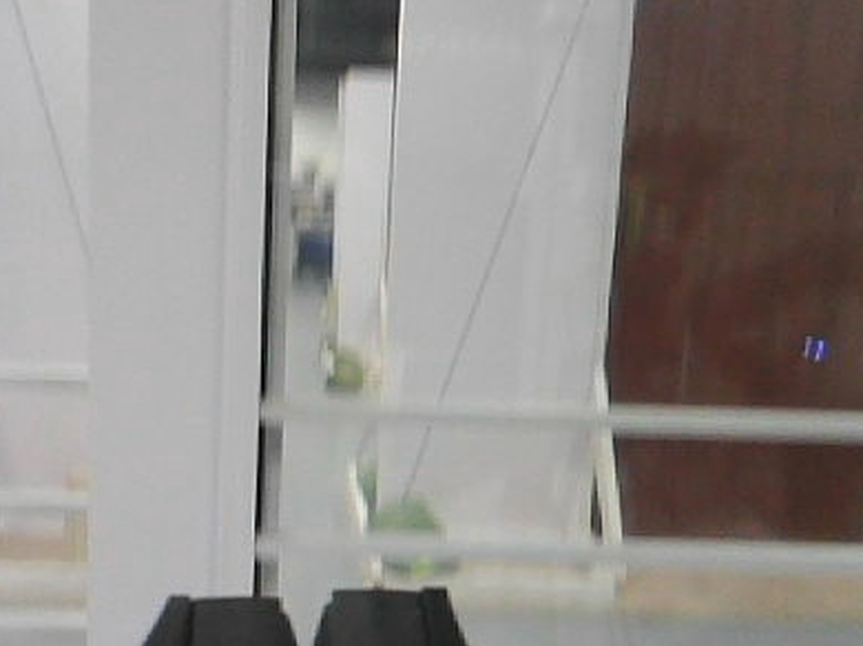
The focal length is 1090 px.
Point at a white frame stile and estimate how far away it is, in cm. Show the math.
Location: (175, 284)
Opposite edges: (92, 306), (260, 306)
Size in pixels = 260 - 92 = 168 px
Physical size ≈ 7.2 cm
Distance = focal length · physical size / size in pixels = 1090 · 7.2 / 168 = 46.7 cm
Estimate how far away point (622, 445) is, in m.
0.541
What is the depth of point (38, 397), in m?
0.559
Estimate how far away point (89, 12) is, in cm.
54.8
